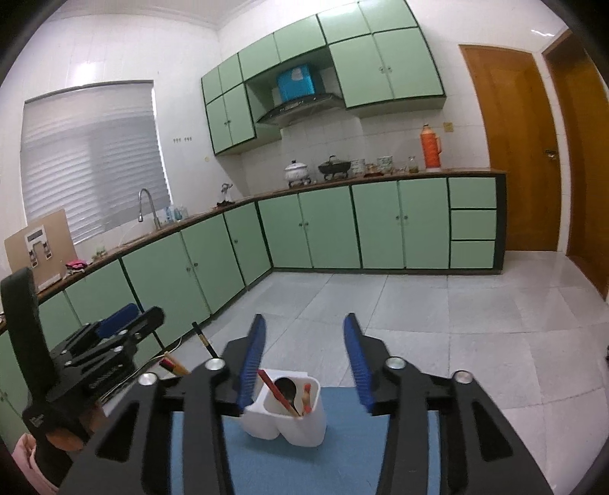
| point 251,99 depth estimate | 192 cm. |
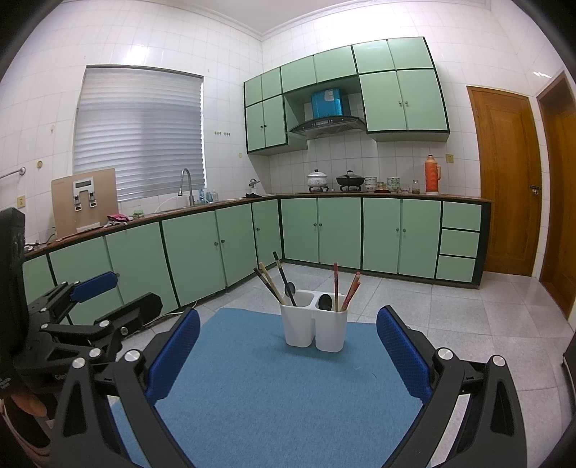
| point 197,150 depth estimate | 211 cm. |
